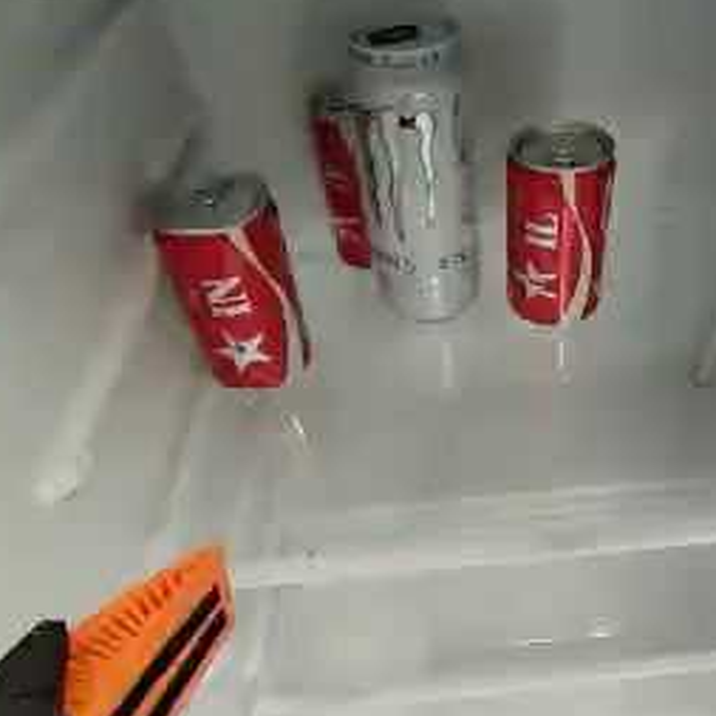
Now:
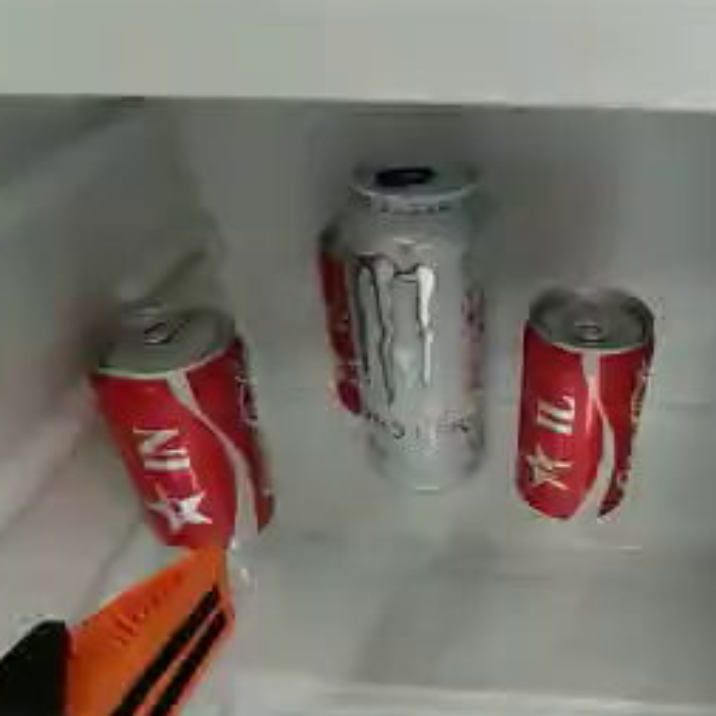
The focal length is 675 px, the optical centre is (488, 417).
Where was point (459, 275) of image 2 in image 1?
[453, 118]
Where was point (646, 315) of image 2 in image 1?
[606, 139]
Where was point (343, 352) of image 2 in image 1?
[342, 210]
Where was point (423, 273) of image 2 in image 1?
[423, 119]
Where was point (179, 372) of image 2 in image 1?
[236, 226]
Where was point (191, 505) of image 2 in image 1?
[253, 346]
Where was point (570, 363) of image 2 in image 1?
[550, 184]
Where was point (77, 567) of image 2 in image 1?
[169, 405]
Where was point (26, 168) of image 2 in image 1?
[78, 55]
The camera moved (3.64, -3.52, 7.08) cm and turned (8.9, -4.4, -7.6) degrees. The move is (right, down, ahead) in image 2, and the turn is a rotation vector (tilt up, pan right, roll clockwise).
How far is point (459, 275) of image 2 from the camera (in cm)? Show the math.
Match in image 1: (453, 118)
Lens distortion: small
Without the rotation = (453, 118) rotated by (-8.9, 4.4, 7.6) degrees = (536, 237)
Parallax in x = 536 - 459 = 77 px
Pixels from centre = 536 - 488 = 48 px
Depth = (focal length · move right - pixels from centre · move ahead) / parallax = (675 · 3.64 - 48 · 7.08) / 77 = (2457 - 339.84) / 77 = 2117.16 / 77 = 27.5 cm
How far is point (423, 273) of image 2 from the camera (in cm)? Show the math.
Match in image 1: (423, 119)
Lens distortion: small
Without the rotation = (423, 119) rotated by (-8.9, 4.4, 7.6) degrees = (508, 235)
Parallax in x = 508 - 423 = 85 px
Pixels from centre = 508 - 488 = 20 px
Depth = (focal length · move right - pixels from centre · move ahead) / parallax = (675 · 3.64 - 20 · 7.08) / 85 = (2457 - 141.6) / 85 = 2315.4 / 85 = 27.2 cm
